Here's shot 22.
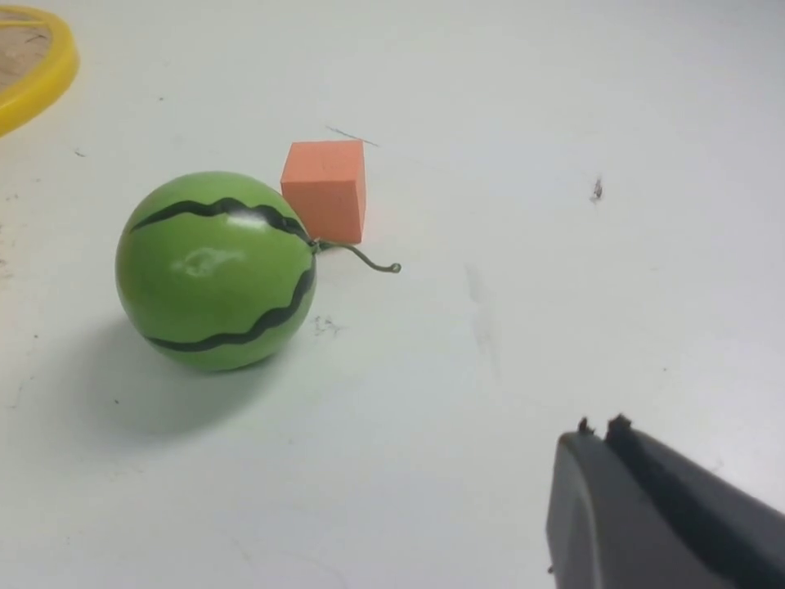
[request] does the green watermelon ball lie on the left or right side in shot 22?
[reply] left
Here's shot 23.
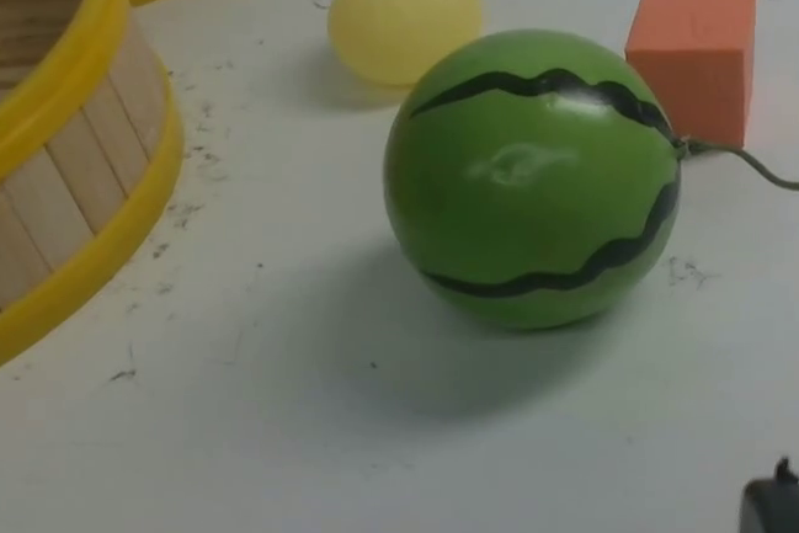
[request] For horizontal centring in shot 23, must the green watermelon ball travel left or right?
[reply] left
